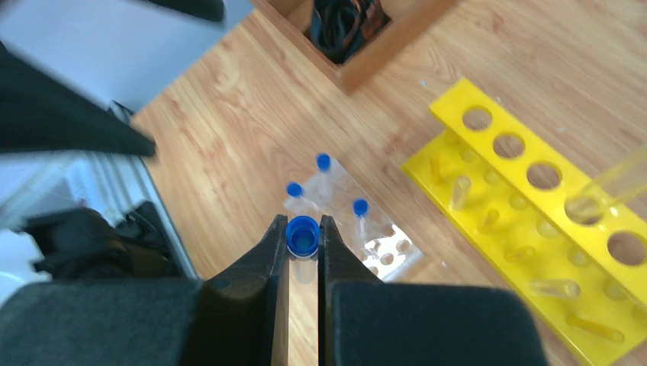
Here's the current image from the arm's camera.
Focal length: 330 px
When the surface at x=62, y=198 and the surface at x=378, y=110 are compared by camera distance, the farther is the surface at x=62, y=198.
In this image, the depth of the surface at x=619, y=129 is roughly 0.302 metres.
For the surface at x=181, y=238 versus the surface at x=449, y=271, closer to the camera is the surface at x=449, y=271.
